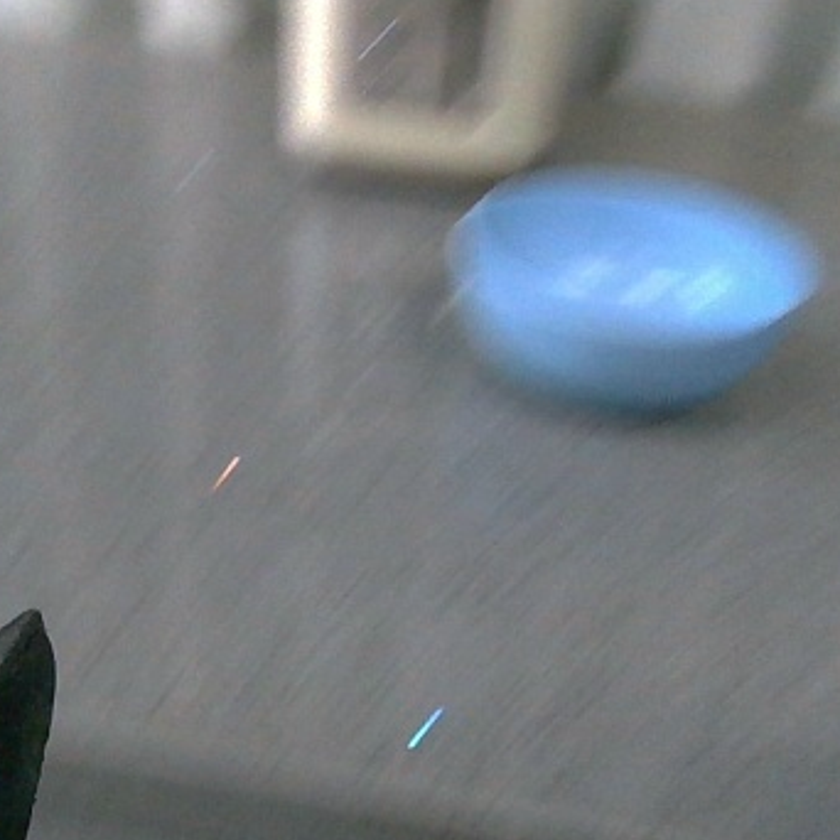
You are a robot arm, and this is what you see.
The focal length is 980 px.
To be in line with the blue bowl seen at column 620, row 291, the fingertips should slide 111 millimetres to the right.
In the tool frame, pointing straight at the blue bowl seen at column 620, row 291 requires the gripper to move down.
